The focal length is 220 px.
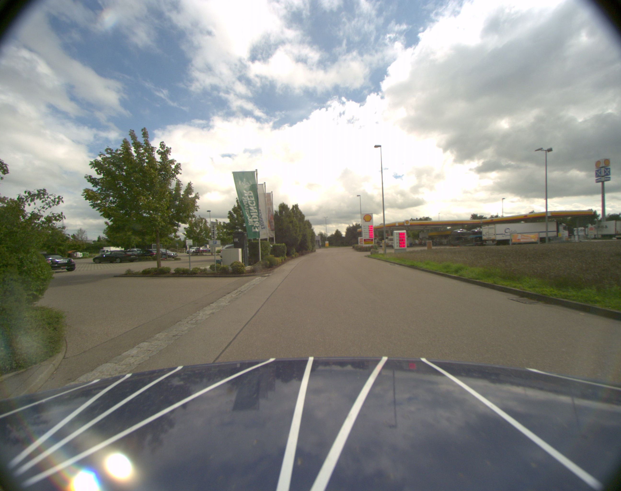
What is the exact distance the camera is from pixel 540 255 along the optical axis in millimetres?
10067

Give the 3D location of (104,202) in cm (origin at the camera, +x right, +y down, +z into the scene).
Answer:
(-1086, -239, 1143)

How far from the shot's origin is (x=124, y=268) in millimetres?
18536

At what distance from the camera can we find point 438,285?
8287 mm

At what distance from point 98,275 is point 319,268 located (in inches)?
555

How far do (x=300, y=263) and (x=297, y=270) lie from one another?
4789 mm

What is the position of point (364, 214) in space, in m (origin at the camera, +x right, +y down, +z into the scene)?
(9.88, -6.38, 41.24)

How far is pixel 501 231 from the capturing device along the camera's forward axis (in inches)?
1567

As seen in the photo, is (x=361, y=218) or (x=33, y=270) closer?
(x=33, y=270)

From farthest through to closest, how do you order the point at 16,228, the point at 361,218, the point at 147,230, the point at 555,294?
the point at 361,218
the point at 147,230
the point at 555,294
the point at 16,228

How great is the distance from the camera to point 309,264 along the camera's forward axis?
17805 mm

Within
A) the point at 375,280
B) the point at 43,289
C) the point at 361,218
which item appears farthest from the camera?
the point at 361,218

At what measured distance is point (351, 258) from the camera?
2321 cm

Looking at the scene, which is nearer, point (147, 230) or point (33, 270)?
point (33, 270)

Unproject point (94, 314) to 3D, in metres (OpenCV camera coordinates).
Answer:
(-5.68, 1.74, 5.69)

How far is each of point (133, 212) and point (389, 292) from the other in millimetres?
13287

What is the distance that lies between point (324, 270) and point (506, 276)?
8646mm

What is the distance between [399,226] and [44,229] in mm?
61900

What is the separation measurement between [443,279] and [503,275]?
2070 mm

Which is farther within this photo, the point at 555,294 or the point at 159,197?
the point at 159,197

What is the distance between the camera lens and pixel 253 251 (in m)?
15.8

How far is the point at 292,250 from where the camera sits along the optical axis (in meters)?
24.6

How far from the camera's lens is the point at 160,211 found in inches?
423
